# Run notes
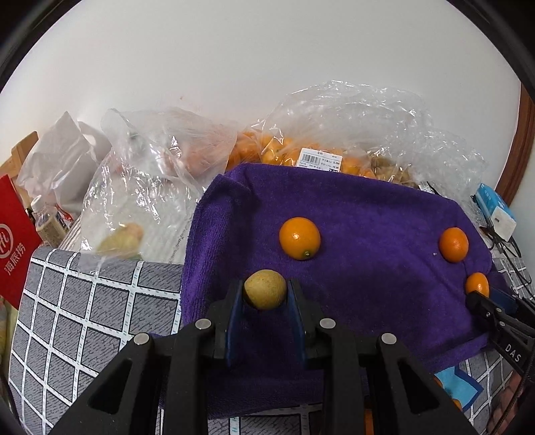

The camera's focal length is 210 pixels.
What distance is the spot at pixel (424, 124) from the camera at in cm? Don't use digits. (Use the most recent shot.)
Twenty-five centimetres
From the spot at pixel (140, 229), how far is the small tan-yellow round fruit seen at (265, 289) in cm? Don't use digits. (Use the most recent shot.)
Fifteen centimetres
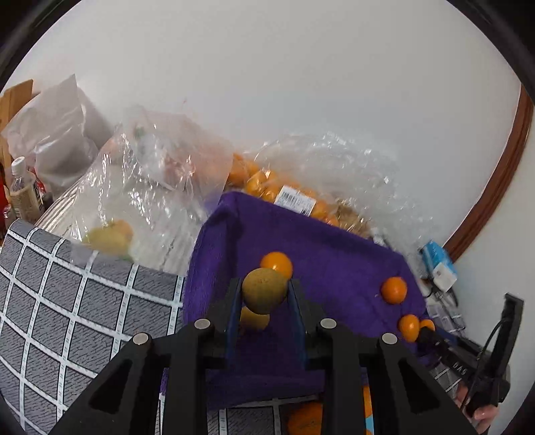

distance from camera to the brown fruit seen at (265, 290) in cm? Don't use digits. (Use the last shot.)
Eleven centimetres
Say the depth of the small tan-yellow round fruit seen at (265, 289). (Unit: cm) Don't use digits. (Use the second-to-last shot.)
Eleven centimetres
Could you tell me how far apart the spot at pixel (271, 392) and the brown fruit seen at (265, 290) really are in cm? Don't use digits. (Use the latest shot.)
Seven centimetres
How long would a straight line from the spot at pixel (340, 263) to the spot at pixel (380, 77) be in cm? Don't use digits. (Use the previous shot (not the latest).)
Thirty-three centimetres
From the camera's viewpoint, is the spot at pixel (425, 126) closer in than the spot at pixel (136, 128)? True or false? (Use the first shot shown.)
False
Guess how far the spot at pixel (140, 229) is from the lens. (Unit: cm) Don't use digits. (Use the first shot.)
Eighteen centimetres
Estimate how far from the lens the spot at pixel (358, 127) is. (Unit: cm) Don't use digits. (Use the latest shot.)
Thirty-three centimetres
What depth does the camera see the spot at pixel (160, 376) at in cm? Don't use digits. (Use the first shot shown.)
Six centimetres
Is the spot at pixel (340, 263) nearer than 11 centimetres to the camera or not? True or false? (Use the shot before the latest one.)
False
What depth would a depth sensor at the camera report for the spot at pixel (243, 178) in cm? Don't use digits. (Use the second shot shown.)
Thirty-one centimetres
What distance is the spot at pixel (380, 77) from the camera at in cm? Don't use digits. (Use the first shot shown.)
Twenty-three centimetres
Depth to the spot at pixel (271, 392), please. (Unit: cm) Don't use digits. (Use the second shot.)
Ten centimetres
